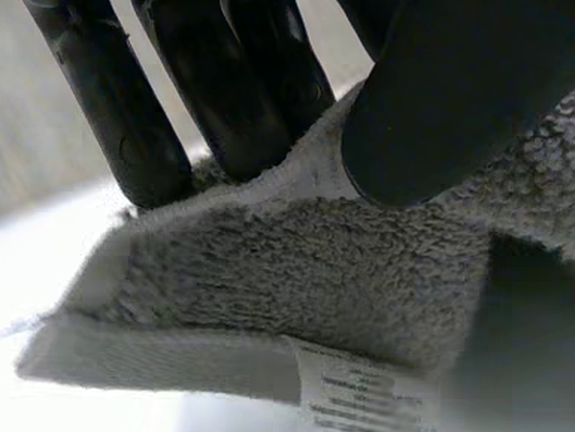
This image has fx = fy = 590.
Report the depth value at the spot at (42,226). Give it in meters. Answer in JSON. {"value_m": 0.590}
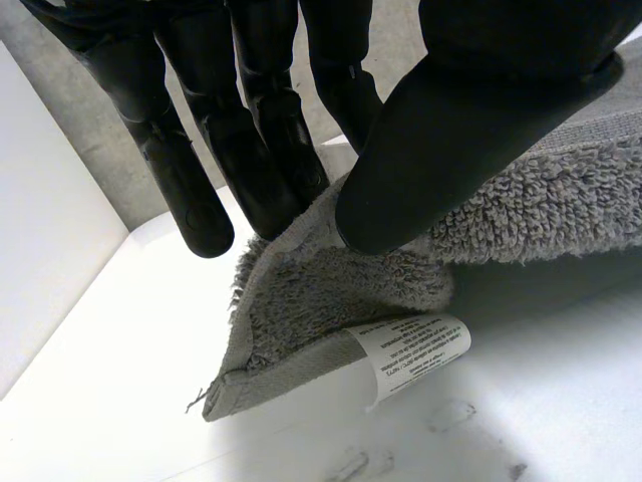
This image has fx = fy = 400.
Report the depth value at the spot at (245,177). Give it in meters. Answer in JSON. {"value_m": 0.128}
